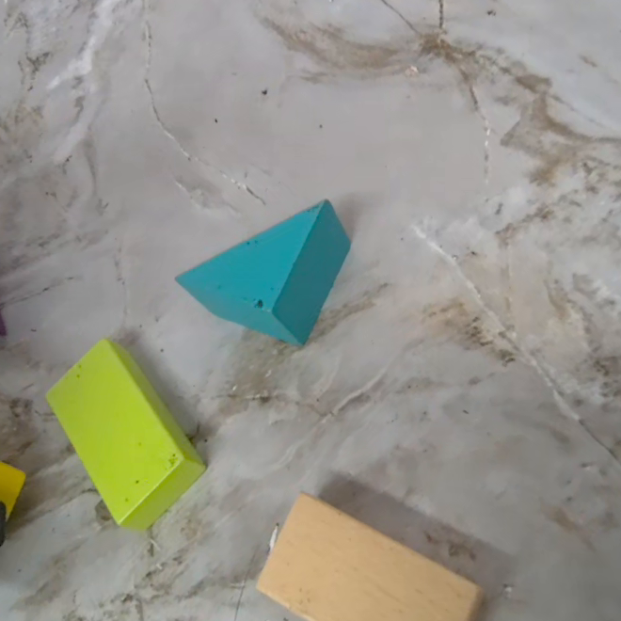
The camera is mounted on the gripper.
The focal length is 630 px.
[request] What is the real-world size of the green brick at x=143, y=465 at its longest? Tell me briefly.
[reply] 6.1 cm.
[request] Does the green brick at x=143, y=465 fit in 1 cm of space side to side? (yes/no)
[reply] No
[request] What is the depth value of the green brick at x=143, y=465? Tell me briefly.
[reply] It's 20.6 cm away.
